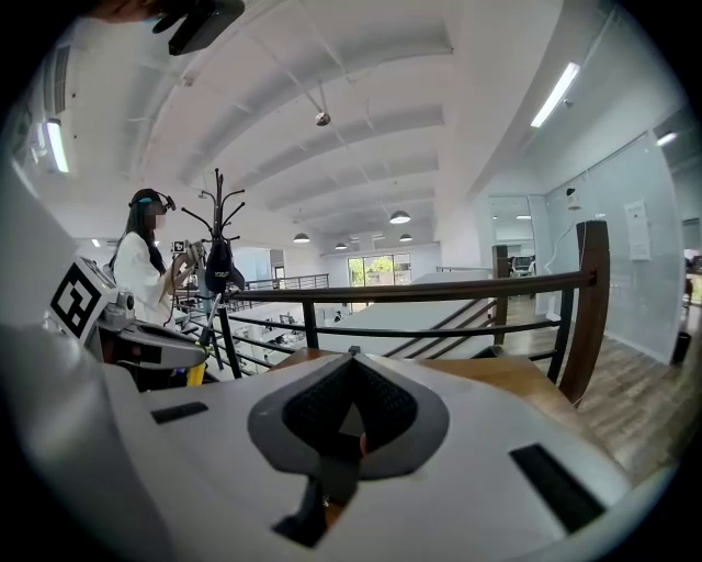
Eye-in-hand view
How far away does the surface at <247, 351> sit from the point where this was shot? 5.19 m
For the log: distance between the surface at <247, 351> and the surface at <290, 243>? 4.40 m
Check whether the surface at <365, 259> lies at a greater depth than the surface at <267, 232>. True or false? true
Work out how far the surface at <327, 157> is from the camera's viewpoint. 3.51 m
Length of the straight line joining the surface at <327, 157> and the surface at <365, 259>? 4.02 m
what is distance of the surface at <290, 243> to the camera 6.02 m
